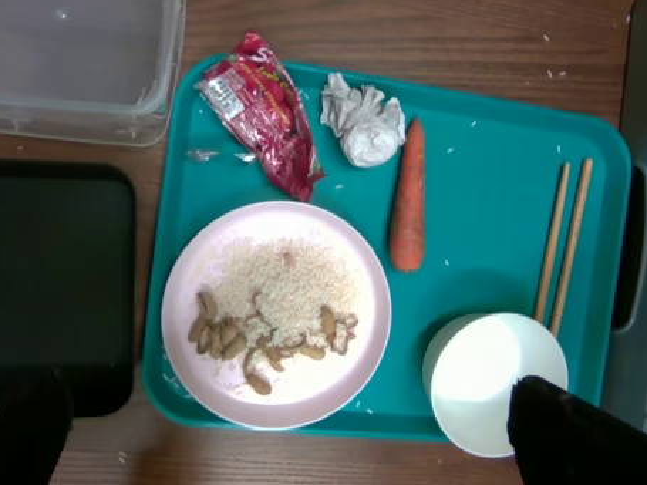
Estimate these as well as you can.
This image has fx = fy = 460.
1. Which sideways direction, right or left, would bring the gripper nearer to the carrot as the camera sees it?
right
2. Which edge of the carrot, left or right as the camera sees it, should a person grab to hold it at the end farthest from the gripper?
right
